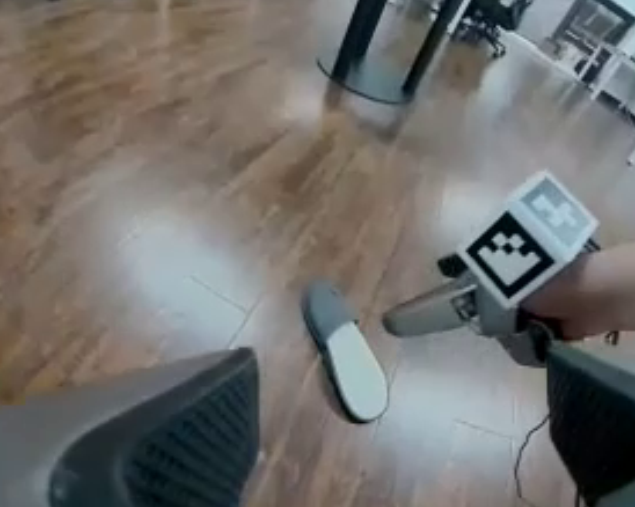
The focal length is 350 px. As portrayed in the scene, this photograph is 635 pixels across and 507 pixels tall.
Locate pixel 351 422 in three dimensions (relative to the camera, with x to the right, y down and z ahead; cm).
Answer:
(6.1, 36.3, 73.8)

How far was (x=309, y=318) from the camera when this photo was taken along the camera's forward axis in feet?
2.759

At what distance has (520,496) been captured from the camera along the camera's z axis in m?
0.689

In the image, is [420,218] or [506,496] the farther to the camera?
[420,218]

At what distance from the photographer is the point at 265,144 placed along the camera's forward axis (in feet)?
3.755

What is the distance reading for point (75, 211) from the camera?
0.826 meters

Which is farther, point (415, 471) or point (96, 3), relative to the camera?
point (96, 3)

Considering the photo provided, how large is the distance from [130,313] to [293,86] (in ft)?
3.595

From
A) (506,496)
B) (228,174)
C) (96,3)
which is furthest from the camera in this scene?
(96,3)

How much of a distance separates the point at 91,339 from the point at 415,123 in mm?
1456

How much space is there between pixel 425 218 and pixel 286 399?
28.62 inches

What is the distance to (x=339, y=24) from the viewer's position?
201.5 centimetres

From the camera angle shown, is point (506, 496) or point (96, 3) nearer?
point (506, 496)

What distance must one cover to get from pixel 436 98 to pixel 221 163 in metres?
1.335

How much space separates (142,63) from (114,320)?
40.16 inches

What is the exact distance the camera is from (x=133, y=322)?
0.738 metres

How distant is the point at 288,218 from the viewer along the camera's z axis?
1.002 meters

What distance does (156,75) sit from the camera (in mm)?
1201

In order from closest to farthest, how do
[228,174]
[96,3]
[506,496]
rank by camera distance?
[506,496] < [228,174] < [96,3]

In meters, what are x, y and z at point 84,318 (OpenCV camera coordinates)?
(-0.487, 0.148, 0.710)

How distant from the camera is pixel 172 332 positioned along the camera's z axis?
0.752 meters

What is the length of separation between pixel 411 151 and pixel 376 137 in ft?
0.521

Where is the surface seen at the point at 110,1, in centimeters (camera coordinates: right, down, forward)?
(-113.8, -120.5, 143.7)
